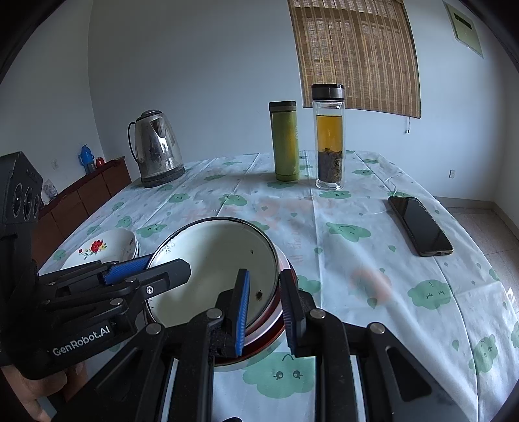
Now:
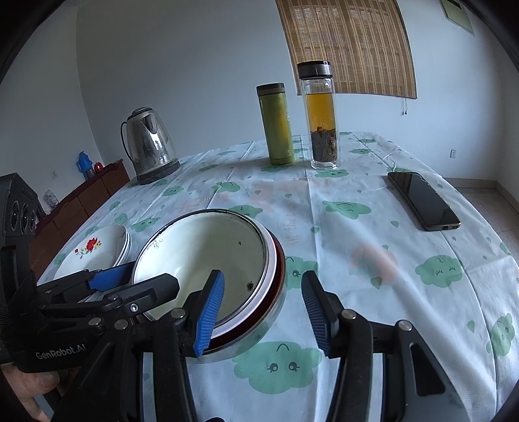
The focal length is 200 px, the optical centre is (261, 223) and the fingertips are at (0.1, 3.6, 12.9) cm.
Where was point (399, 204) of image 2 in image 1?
[397, 229]
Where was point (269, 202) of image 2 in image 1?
[275, 220]
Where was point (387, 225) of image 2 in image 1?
[385, 249]
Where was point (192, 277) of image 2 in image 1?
[200, 284]
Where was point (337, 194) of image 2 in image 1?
[339, 216]
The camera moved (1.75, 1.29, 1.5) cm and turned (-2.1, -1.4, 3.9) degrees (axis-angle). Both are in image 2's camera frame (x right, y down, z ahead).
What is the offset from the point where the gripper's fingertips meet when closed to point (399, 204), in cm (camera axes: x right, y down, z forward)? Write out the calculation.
Same point in image 1: (397, 229)
Lens distortion: too large to triangulate
Depth ≈ 24.3 cm
Right of the camera ≈ 20.4 cm
Down from the camera ≈ -2.8 cm
From the fingertips = (right, down, depth) - fingertips = (20.4, -2.8, 24.3) - (0.1, 3.6, 12.9) = (20.3, -6.4, 11.4) cm
Would the fingertips close on that exact spot? no
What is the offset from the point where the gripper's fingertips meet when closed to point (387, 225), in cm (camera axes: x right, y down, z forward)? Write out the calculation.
Same point in image 1: (385, 249)
Lens distortion: too large to triangulate
Depth ≈ 21.5 cm
Right of the camera ≈ 15.8 cm
Down from the camera ≈ 0.3 cm
From the fingertips = (right, down, depth) - fingertips = (15.8, 0.3, 21.5) - (0.1, 3.6, 12.9) = (15.7, -3.3, 8.6) cm
Would the fingertips close on that exact spot? no
